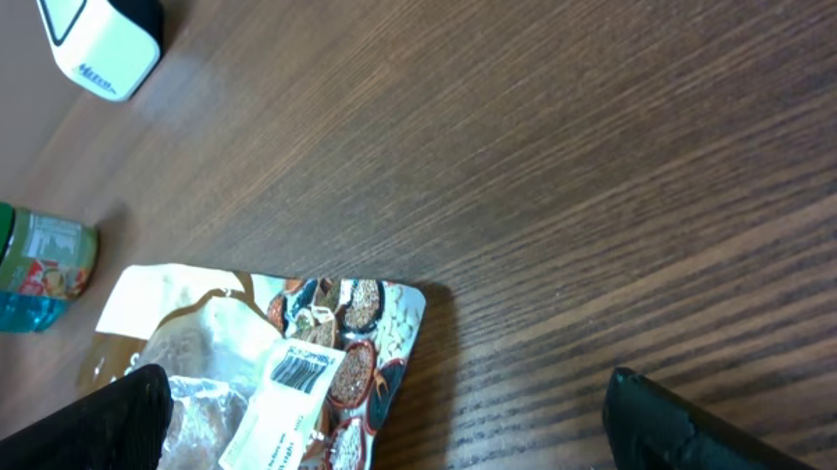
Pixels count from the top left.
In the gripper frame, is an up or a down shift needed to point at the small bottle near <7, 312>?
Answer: down
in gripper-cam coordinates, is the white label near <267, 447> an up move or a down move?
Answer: down
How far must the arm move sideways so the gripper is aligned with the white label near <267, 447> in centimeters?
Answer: 3.9 left
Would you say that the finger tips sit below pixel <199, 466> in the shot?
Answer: no
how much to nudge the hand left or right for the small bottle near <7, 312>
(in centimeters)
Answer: 32.3 left
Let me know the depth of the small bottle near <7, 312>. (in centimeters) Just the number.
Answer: 37.7
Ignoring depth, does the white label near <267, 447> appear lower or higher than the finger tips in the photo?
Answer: lower
